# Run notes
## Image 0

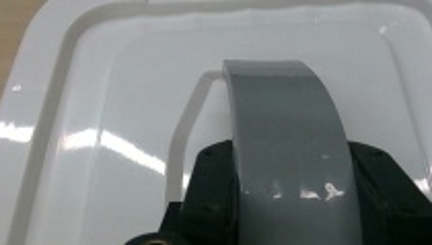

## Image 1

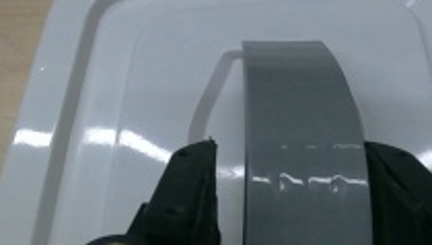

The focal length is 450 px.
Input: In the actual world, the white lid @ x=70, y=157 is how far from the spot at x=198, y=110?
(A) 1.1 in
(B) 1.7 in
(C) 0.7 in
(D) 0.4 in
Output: B
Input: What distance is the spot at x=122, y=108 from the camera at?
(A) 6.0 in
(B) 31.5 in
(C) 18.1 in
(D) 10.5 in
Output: A
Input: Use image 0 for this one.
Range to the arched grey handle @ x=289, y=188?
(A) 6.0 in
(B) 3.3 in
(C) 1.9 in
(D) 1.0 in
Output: B
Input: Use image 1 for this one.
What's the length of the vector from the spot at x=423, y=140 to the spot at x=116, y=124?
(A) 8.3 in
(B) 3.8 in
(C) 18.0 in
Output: B
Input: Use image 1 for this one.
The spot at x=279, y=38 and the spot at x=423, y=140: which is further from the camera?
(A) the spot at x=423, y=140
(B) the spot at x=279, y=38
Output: B
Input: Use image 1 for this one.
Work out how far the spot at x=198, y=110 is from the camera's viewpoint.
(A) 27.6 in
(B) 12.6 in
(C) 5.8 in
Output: C
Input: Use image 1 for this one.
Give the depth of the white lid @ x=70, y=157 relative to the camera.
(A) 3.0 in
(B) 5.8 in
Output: B
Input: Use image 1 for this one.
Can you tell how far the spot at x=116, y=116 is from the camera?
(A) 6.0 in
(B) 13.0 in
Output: A
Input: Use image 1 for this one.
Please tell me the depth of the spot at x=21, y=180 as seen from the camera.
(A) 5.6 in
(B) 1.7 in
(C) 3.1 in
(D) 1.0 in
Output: A
